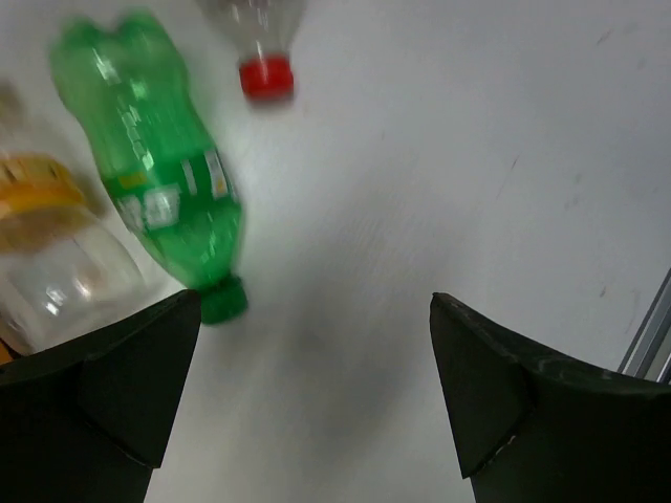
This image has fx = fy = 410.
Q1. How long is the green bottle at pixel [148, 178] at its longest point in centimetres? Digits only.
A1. 15.7

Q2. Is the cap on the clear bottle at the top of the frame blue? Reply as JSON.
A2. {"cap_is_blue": false, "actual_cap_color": "red"}

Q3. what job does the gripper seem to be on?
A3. Picking up or sorting plastic bottles

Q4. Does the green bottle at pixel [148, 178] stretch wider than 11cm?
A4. nope

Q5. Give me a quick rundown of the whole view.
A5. Two dark gripper fingers reach in from the bottom corners over a pale, scuffed surface. Several plastic bottles lie toward the left and top, including a green one and a clear one with a red cap. A strip of metal edging shows at the far right, and most of the surface is empty.

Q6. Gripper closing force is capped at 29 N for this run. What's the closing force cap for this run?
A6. The closing force is capped at 29 N.

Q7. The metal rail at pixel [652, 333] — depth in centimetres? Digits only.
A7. 31.4

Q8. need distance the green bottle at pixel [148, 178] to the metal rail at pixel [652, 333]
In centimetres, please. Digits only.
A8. 36.8

